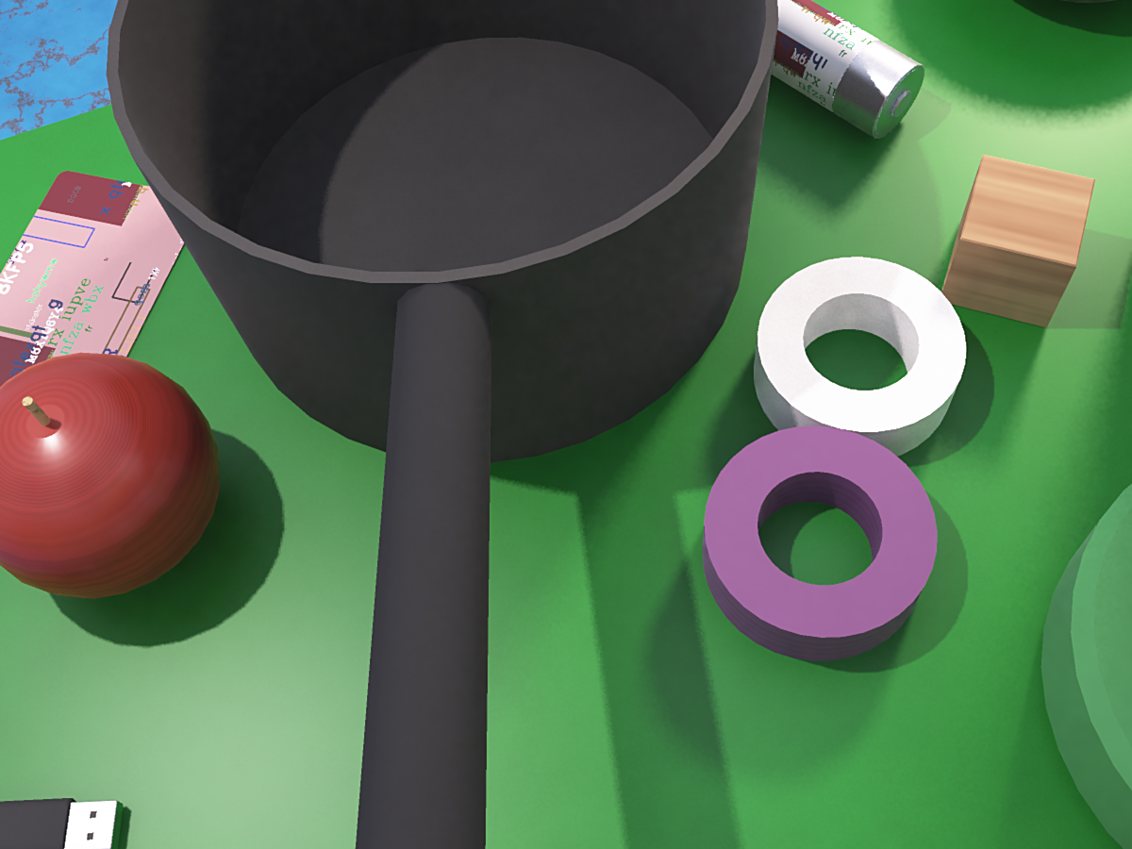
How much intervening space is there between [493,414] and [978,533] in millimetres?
135

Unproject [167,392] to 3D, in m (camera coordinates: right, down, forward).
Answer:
(-0.103, -0.008, 0.332)

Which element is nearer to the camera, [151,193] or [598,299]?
[598,299]

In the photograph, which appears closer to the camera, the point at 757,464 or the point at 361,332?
the point at 361,332

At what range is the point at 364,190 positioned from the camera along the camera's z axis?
41.3 centimetres

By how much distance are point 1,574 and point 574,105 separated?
0.229m

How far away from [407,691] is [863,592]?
0.473 ft

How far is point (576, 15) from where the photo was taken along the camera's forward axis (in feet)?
1.391

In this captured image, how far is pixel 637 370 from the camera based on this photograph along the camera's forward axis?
349mm

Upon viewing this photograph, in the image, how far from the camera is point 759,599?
0.323 meters

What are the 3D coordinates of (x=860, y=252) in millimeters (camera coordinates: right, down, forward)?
(91, -53, 394)

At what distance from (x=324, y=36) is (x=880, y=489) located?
23.0 centimetres

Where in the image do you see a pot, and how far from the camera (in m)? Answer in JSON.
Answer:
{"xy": [463, 185], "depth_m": 0.411}

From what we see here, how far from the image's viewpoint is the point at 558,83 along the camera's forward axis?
429mm

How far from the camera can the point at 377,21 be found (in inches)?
16.68

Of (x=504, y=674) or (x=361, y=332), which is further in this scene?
(x=504, y=674)

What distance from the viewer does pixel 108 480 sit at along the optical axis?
1.023 feet

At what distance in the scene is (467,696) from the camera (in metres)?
0.224
